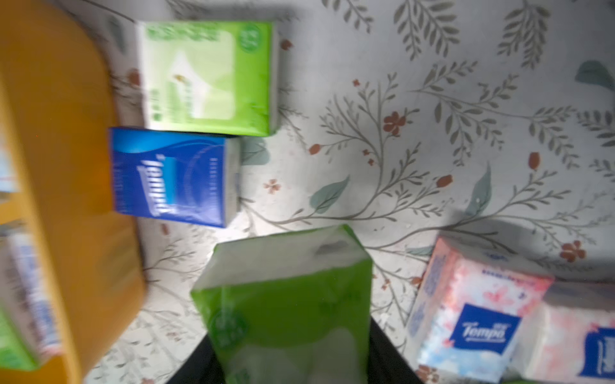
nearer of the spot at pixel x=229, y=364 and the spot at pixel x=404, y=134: The spot at pixel x=229, y=364.
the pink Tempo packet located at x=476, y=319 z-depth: 0.13 m.
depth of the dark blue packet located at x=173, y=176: 0.13 m.
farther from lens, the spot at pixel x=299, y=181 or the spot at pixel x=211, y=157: The spot at pixel x=299, y=181.
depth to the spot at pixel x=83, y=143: 0.13 m.
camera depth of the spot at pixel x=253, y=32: 0.11 m.
